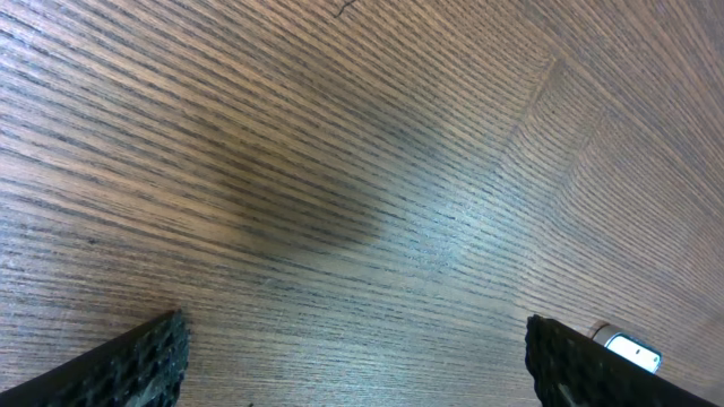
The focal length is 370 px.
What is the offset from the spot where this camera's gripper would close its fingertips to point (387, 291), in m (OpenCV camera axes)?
(0.009, -0.004, 0.031)

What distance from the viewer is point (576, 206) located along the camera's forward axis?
0.511 ft

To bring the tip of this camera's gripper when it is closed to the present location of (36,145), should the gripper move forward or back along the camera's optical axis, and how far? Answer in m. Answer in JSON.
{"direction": "back", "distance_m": 0.021}

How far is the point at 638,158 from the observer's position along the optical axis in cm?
16.4

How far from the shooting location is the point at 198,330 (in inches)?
4.01

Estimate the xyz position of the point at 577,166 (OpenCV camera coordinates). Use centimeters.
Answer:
(8.7, -1.6, 14.8)

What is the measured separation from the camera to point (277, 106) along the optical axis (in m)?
0.092

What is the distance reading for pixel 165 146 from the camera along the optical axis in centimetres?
8.4

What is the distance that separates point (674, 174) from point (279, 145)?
197 millimetres

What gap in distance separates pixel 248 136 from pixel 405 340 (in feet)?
0.307

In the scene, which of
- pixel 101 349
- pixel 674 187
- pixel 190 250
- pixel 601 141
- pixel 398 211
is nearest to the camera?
pixel 101 349

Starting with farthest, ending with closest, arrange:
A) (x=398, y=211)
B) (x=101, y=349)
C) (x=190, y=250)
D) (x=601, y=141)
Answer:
(x=601, y=141) → (x=398, y=211) → (x=190, y=250) → (x=101, y=349)

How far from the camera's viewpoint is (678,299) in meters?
0.228

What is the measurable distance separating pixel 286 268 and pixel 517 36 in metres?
0.102

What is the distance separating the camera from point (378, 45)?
98 millimetres

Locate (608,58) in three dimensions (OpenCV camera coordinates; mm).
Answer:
(92, -55, 136)

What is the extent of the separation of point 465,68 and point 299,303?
88 millimetres

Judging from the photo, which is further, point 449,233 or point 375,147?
point 449,233

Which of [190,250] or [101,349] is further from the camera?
[190,250]

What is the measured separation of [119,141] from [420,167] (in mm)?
80

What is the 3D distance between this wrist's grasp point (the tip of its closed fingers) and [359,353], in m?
0.039

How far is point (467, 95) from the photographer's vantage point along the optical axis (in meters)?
0.115

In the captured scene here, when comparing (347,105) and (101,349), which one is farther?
(347,105)

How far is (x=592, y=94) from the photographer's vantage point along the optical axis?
13.8 cm

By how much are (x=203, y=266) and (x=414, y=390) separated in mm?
101

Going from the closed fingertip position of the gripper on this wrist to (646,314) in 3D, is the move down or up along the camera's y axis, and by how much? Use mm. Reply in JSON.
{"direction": "down", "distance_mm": 32}

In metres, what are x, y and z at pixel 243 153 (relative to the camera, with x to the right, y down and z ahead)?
(-0.030, -0.013, 0.092)
